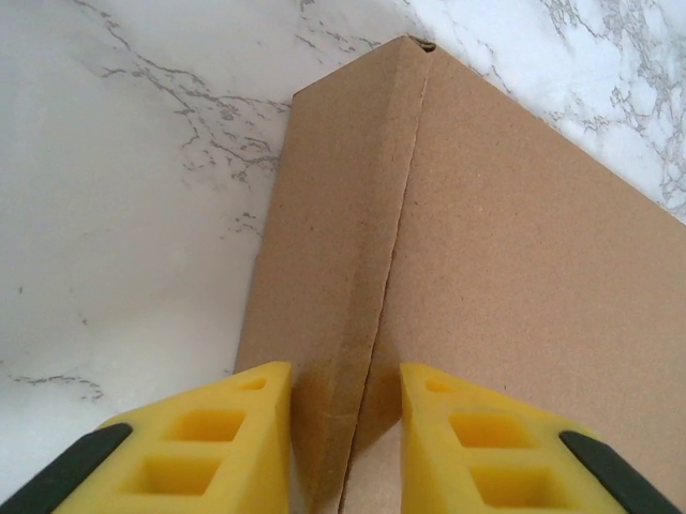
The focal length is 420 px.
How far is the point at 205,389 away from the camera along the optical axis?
0.077 metres

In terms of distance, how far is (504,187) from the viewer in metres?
0.119

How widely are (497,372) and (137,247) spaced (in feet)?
0.349

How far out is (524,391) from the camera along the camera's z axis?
0.132 metres

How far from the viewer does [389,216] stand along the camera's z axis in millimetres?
96

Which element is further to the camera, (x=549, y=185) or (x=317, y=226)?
(x=549, y=185)

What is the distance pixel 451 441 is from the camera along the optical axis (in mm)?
62

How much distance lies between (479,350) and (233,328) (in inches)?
2.80

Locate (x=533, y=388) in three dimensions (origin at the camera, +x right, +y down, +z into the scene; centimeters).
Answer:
(6.2, 4.3, 13.5)

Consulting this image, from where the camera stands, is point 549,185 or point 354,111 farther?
point 549,185

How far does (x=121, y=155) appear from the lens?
0.102 metres

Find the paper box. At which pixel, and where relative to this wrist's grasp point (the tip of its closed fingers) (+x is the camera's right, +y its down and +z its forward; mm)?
(515,246), offset (50, -32, 28)

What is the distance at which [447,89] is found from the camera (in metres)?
0.103

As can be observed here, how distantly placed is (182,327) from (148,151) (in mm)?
47

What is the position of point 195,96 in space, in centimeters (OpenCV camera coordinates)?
(-3.9, -4.2, 11.1)

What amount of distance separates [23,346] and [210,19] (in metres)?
0.093

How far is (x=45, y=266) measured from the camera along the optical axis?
0.312 feet
